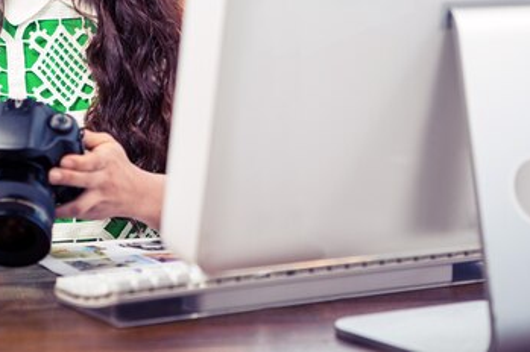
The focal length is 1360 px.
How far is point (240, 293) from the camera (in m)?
1.087
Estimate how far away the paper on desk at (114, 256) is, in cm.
128.5
